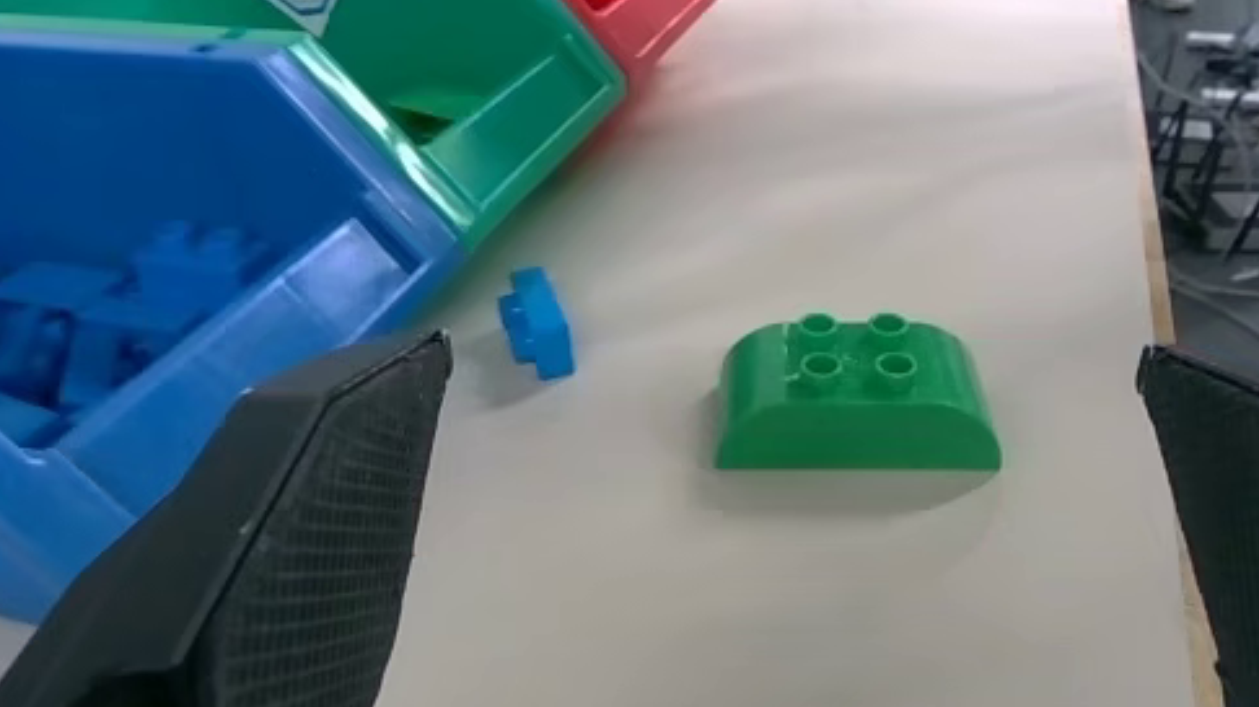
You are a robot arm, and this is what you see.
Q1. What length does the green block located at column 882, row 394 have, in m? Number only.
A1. 0.058

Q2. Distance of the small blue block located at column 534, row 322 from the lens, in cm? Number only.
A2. 25.8

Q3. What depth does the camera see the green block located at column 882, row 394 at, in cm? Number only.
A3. 22.1

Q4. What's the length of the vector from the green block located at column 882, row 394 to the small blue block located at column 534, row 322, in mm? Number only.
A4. 91

